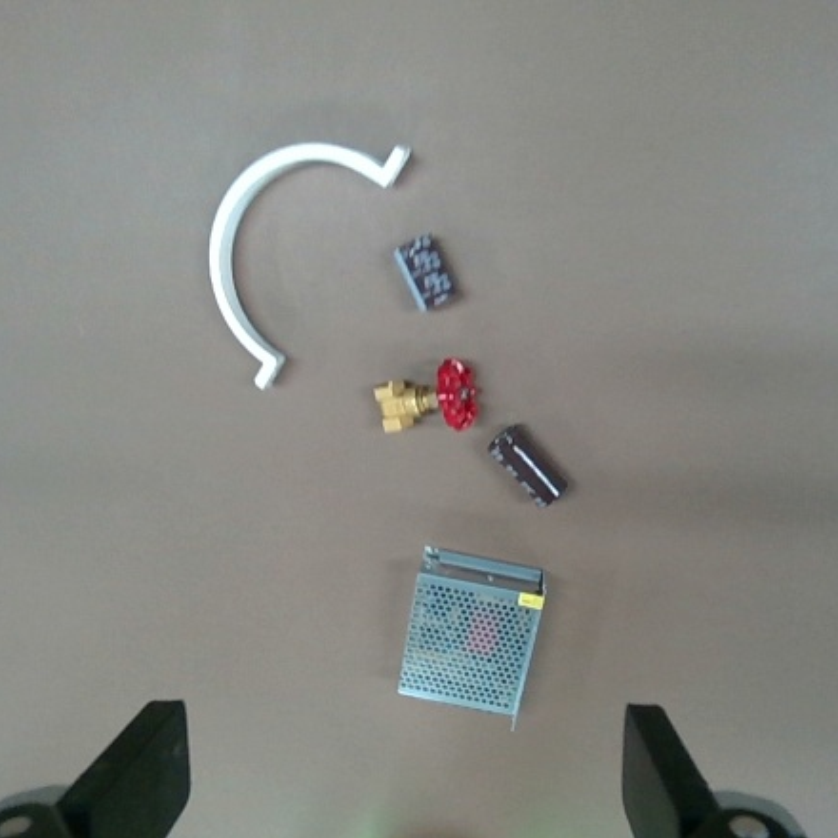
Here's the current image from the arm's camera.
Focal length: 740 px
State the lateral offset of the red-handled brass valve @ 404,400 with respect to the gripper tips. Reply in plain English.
The lateral move that lines the hand up with the red-handled brass valve @ 404,400 is 25 mm to the left.
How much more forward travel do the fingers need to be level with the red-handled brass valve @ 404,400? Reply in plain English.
To be level with the red-handled brass valve @ 404,400, the gripper must still advance 390 mm.
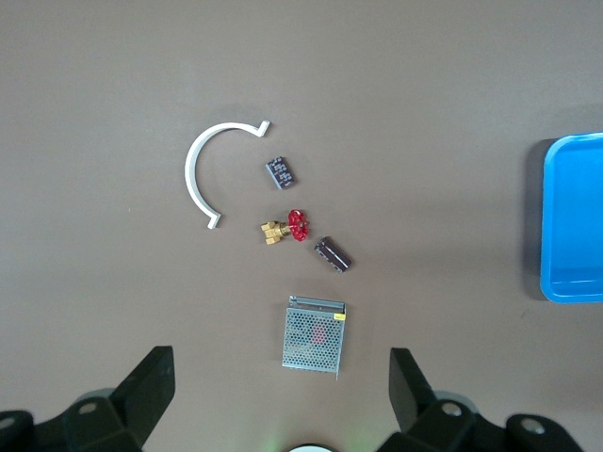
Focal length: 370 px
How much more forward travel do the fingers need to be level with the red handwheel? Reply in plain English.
To be level with the red handwheel, the gripper must still advance 421 mm.
